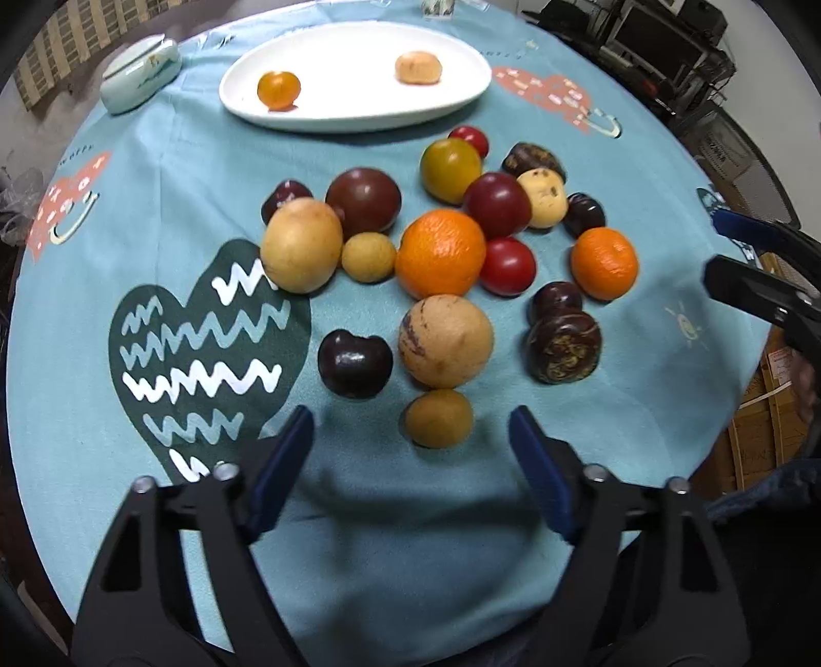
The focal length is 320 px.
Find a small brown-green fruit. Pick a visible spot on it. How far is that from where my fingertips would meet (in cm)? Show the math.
Where the fingertips would meet: pixel (409, 407), depth ≈ 13.1 cm
Small brown-green fruit: pixel (437, 418), depth ≈ 12.4 cm
Forward = object depth − fingertip depth = 12.4 − 13.1 = -0.7 cm
Right of the fingertips ≈ 1.2 cm
Down from the fingertips ≈ 0.3 cm
Straight-line distance = √(forward² + right² + down²) = √((-0.7)² + 1.2² + 0.3²) = 1.4 cm
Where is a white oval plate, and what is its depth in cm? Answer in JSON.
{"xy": [354, 77], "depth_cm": 23.2}
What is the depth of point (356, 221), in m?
0.151
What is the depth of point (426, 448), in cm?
13.5
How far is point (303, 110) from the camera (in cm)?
20.6
